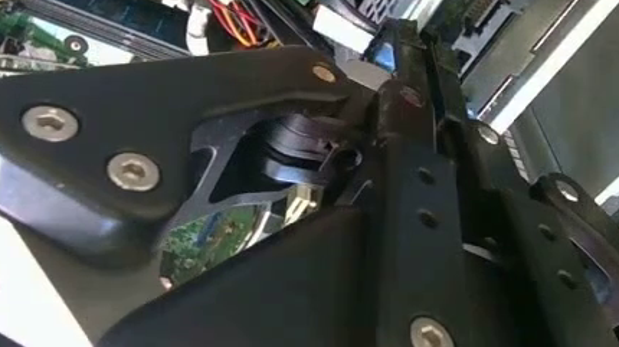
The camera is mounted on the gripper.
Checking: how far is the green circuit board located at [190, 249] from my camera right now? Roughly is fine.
~40 cm
